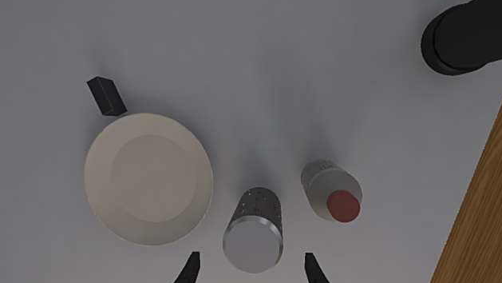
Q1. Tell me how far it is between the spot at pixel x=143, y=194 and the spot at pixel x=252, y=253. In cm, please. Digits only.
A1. 23

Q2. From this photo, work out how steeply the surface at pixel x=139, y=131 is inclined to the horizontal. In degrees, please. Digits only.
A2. 22

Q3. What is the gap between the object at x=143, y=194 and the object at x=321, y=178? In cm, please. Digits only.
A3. 13

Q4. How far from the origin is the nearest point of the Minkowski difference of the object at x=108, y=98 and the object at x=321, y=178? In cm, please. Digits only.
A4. 29

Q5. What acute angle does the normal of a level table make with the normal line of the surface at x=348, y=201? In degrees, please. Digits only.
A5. 0

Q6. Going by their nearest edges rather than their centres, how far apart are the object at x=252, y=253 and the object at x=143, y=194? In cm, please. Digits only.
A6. 4

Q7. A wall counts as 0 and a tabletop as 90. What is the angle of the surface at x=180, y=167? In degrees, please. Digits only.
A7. 90

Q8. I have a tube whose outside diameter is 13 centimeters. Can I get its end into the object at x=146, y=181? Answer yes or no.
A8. yes

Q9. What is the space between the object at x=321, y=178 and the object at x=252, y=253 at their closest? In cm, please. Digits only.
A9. 4

